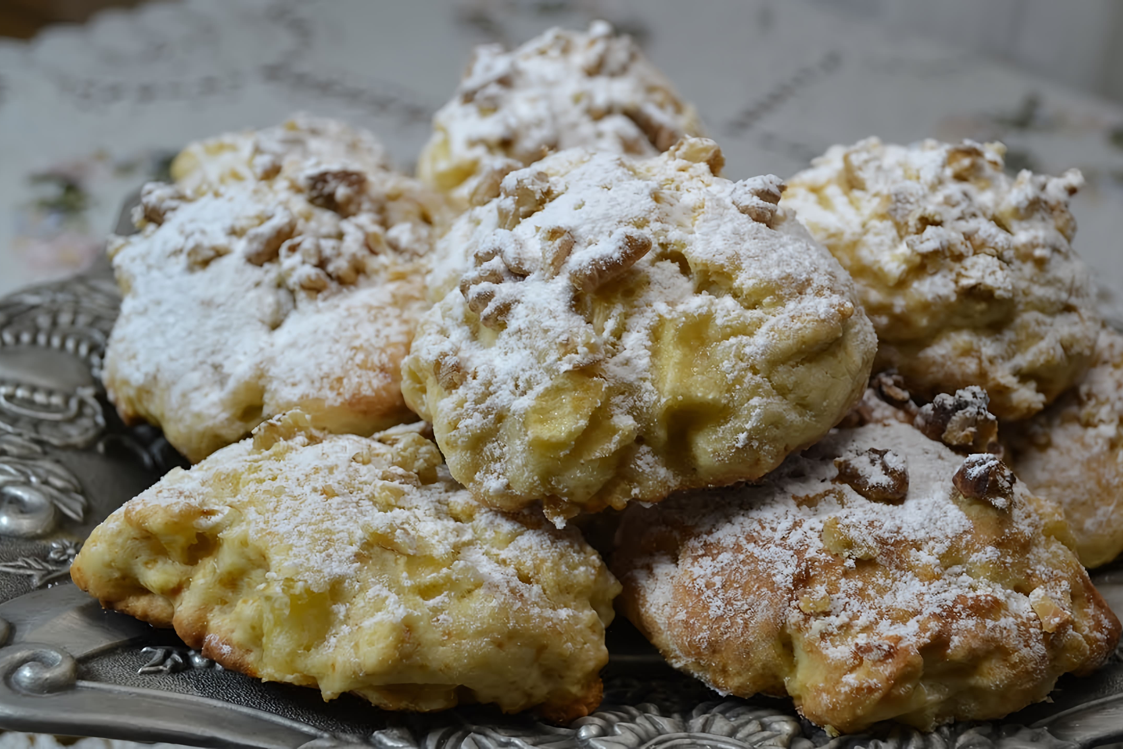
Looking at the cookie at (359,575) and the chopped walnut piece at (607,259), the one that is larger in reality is the cookie.
